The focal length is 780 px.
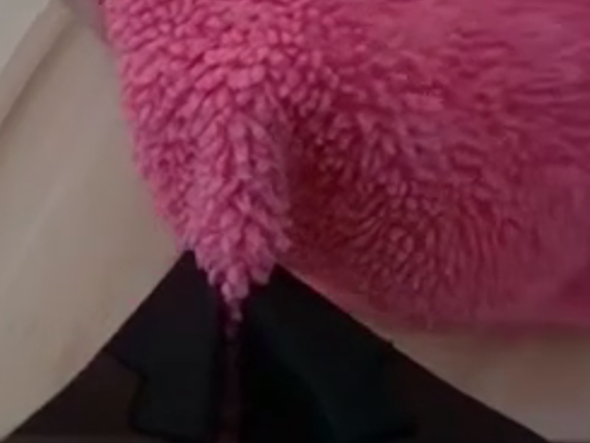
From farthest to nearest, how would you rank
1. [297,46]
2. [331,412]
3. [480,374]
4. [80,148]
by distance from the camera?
[80,148] > [480,374] > [297,46] > [331,412]

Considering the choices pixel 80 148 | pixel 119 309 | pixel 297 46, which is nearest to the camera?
pixel 297 46

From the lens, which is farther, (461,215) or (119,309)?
(119,309)

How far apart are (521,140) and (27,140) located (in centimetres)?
15.2

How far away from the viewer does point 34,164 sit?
21.4 centimetres

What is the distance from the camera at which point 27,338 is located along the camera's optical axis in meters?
0.19

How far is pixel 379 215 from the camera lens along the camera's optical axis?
112mm

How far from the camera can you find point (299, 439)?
0.244 feet

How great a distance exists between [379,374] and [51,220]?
5.88 inches

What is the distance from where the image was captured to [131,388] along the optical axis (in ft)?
0.21

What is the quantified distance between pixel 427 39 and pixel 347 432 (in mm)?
62

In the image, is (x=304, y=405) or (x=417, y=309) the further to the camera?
(x=417, y=309)

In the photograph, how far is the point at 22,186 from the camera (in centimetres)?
21.1

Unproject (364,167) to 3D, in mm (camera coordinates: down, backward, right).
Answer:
(-7, -106, 9)

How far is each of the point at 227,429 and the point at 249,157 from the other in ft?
0.11

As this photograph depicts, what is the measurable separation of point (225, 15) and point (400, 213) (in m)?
0.04

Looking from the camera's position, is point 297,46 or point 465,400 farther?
point 297,46

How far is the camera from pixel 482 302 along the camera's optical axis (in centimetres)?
13.2

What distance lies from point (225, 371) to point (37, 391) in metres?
0.10

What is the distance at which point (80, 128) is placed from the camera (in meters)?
0.21

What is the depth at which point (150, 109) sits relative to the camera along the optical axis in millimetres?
101

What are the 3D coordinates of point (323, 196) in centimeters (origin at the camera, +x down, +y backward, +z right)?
(-0.4, -10.8, 0.3)

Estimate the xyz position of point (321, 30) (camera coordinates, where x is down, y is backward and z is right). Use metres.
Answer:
(-0.025, -0.102, 0.003)
